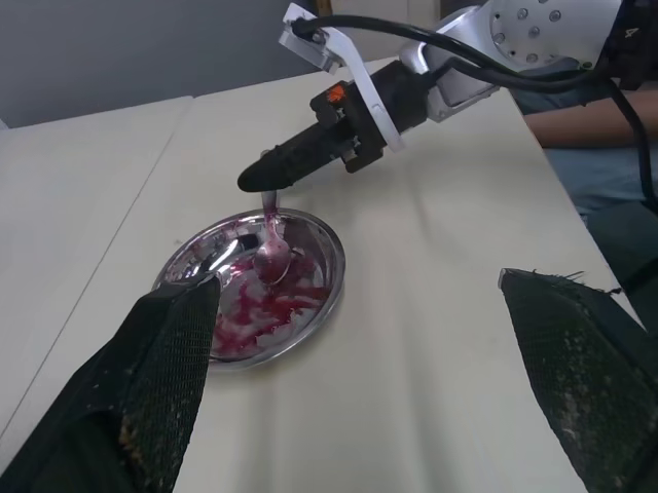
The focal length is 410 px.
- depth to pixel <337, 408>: 22.9 centimetres
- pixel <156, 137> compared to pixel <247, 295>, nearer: Pixel <247, 295>
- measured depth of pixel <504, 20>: 23.6 centimetres
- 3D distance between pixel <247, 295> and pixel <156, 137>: 34.5 centimetres
